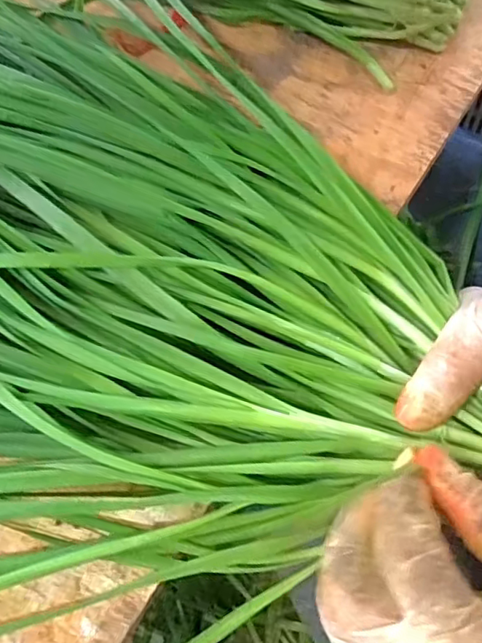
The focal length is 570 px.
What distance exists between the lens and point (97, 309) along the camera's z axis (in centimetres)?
25.8

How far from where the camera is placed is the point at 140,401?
0.234 meters

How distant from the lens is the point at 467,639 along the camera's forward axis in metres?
0.147

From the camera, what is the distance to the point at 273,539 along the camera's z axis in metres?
0.230

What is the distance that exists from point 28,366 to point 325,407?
12.9cm

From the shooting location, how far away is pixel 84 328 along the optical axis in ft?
0.840

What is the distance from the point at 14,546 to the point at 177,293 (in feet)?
0.424

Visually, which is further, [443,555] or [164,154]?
[164,154]

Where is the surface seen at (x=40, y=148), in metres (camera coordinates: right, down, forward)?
(-0.098, -0.088, 0.286)

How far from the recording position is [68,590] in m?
0.253

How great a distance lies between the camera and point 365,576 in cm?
17.5

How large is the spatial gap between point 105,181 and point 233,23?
153mm

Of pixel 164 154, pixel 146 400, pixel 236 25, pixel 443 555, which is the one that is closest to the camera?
pixel 443 555

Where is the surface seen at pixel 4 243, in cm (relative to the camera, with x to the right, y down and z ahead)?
(-10.9, -3.8, 27.4)

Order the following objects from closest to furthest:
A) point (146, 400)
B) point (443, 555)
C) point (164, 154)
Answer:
point (443, 555), point (146, 400), point (164, 154)

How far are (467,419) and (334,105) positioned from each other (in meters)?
0.194

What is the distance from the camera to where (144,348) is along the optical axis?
0.804 feet

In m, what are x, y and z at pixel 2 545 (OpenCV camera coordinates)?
(-0.101, 0.095, 0.261)

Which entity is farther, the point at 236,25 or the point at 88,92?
the point at 236,25

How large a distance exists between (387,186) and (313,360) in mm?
116

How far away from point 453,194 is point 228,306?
0.228 m

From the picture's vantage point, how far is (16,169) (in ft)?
0.954
